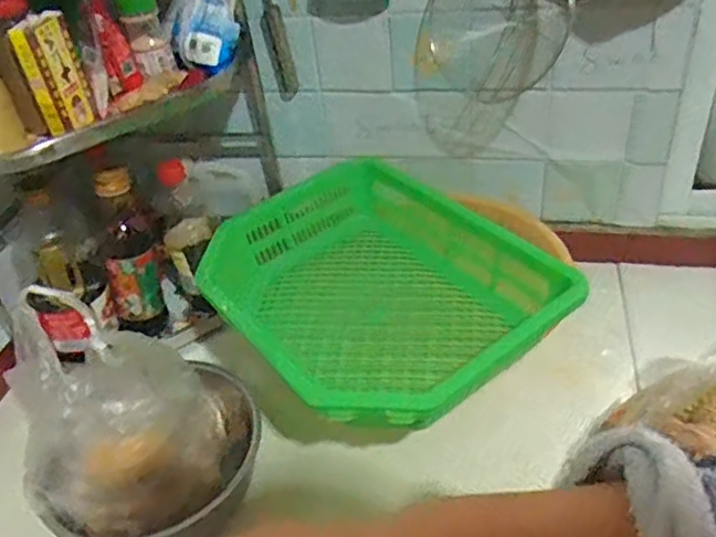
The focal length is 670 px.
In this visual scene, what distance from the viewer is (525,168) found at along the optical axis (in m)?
0.883

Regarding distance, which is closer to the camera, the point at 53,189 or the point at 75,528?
the point at 75,528

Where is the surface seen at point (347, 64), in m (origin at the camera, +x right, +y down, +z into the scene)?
(-0.013, -0.249, 0.815)

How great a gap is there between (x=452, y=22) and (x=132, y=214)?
43.2 cm

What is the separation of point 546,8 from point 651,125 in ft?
0.716

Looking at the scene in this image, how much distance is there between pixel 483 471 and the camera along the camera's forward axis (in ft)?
2.371

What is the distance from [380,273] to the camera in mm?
797

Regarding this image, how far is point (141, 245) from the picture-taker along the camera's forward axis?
814 mm

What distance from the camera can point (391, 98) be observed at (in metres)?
0.840

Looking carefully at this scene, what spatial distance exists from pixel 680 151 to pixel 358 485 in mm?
570

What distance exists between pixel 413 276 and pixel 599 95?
31.2 cm

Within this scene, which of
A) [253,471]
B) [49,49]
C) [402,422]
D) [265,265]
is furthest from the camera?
[265,265]

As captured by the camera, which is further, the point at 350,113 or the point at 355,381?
the point at 350,113

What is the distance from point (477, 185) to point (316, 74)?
263 millimetres

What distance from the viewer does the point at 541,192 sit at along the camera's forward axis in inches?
35.51

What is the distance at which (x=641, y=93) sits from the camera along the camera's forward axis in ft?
2.590

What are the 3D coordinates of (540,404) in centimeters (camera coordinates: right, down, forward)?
(21.4, 16.0, 78.2)

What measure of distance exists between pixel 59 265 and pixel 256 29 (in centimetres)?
35.8

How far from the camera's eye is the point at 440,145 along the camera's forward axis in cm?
87.6

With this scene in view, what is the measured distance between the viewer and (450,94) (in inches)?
31.98

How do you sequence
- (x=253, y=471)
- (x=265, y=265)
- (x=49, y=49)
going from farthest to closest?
1. (x=265, y=265)
2. (x=253, y=471)
3. (x=49, y=49)

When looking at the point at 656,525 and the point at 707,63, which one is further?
the point at 707,63

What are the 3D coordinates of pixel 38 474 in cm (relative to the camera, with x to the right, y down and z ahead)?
(-28.4, 18.3, 59.1)
